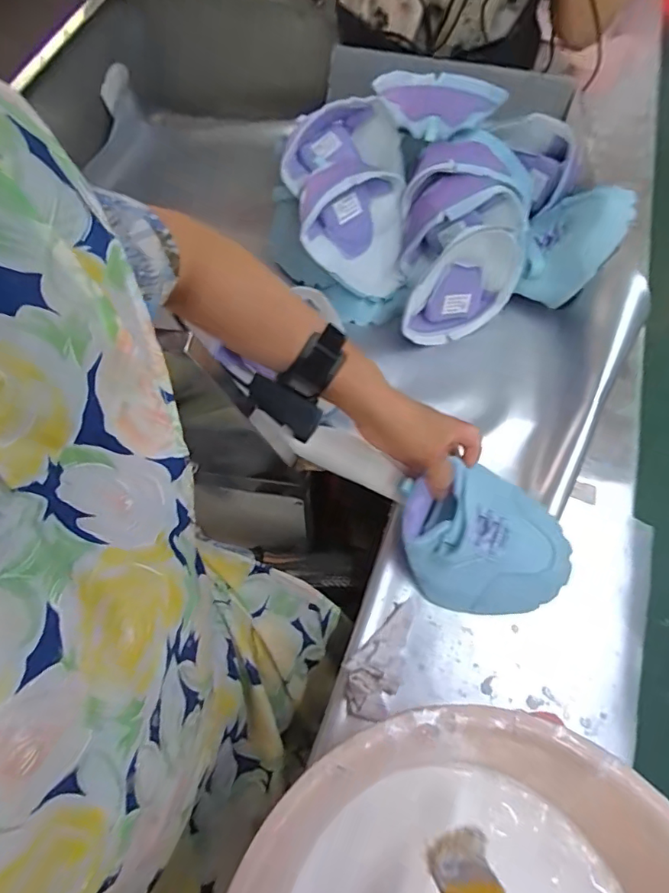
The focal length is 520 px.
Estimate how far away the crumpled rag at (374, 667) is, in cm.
45.8
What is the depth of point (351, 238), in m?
0.626
